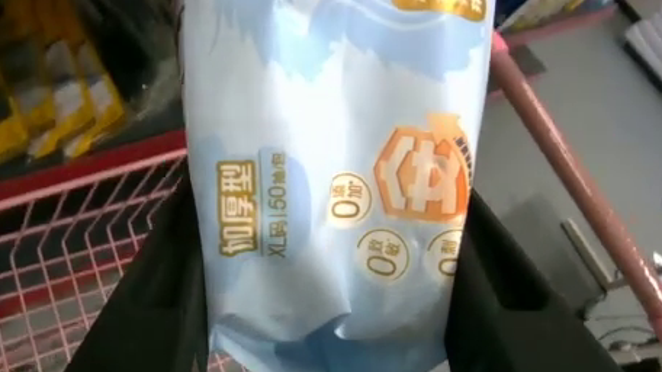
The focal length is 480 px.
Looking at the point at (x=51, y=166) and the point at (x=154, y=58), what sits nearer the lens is the point at (x=51, y=166).
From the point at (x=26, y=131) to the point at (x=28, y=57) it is 111 mm.
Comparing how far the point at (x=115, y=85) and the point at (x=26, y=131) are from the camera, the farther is the point at (x=115, y=85).
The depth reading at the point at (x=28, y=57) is 589 mm.
